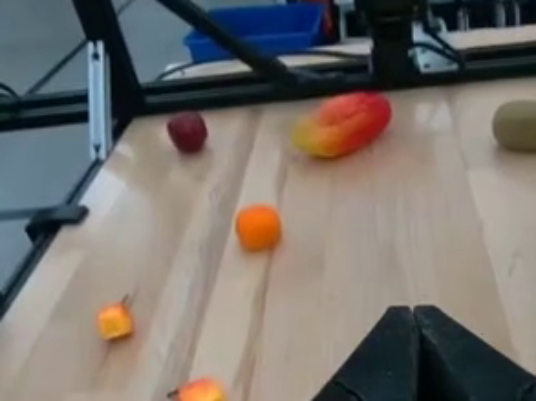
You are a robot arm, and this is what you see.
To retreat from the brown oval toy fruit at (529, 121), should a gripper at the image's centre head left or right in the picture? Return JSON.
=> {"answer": "left"}
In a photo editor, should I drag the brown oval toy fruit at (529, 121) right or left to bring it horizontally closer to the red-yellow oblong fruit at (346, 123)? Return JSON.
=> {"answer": "left"}
